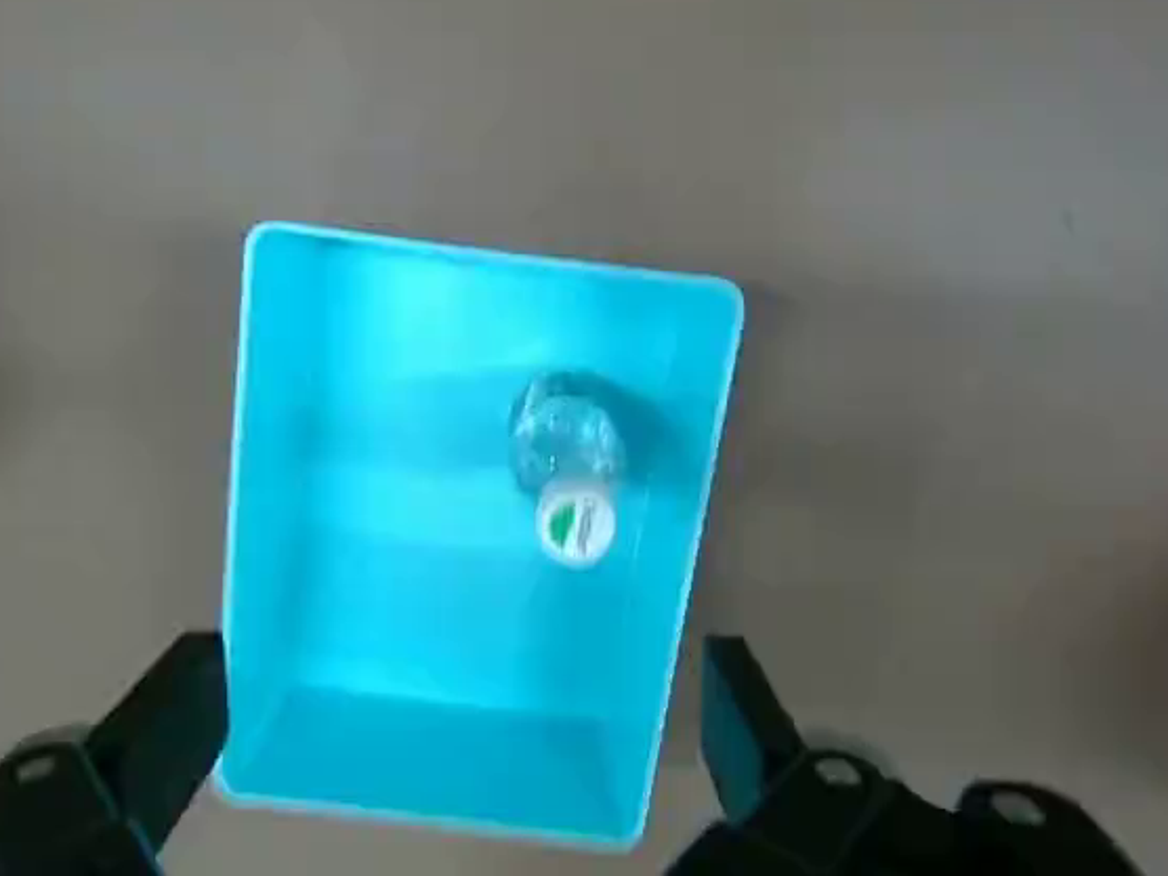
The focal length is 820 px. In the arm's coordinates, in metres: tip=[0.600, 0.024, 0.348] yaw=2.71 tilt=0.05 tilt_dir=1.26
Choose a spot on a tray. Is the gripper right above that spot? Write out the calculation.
Tray: at (282, 501)
Where the gripper would land: (504, 367)
Offset right in the picture ≈ -0.133 m
Offset up in the picture ≈ -0.073 m
Picture right, in the arm's axes = (cos(yaw), sin(yaw)) = (cos(2.71), sin(2.71)) = (-0.908, 0.418)
Picture up, in the arm's axes = (-sin(yaw), cos(yaw)) = (-0.418, -0.908)
Move = offset right × picture right + offset up × picture up = -0.133 × (-0.908, 0.418) + (-0.073) × (-0.418, -0.908) = (0.151, 0.011) m
Goal = tip + move = (0.600, 0.024) + (0.151, 0.011) = (0.751, 0.035) m
Length of the move = √(0.151² + 0.011²) = 0.151 m
Lined up (within 0.02 m)? 0.151 ≥ 0.02, so no
